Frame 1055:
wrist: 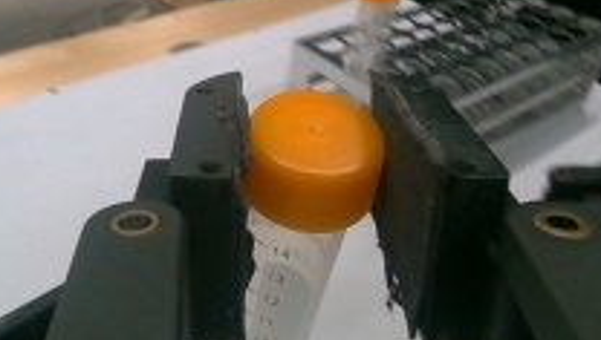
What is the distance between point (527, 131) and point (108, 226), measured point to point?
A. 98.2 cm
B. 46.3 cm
B.
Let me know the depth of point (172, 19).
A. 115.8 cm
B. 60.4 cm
B.
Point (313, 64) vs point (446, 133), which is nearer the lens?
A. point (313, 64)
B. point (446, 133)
B.
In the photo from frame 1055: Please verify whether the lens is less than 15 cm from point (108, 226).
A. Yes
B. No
A.
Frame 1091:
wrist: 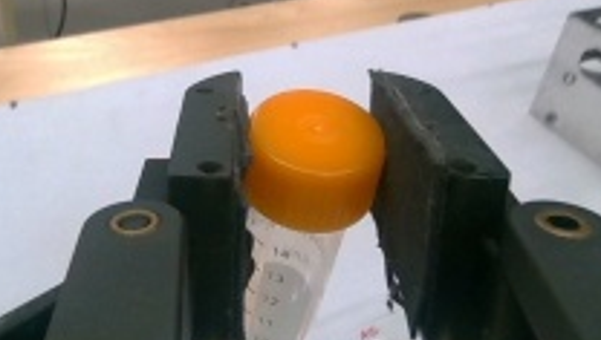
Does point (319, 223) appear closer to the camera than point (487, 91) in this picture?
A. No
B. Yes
B.
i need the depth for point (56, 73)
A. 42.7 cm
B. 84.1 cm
A.
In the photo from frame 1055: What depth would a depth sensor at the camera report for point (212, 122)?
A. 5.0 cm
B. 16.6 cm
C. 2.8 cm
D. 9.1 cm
D.
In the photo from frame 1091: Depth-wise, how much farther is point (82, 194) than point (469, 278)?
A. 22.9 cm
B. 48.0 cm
A.
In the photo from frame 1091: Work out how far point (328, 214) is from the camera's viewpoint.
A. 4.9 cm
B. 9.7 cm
B.
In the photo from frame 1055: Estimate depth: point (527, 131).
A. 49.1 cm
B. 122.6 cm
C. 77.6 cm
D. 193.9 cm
A.
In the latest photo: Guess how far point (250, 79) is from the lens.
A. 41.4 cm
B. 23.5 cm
A.
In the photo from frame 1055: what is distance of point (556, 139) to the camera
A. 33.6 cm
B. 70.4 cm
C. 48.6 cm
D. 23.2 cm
C.
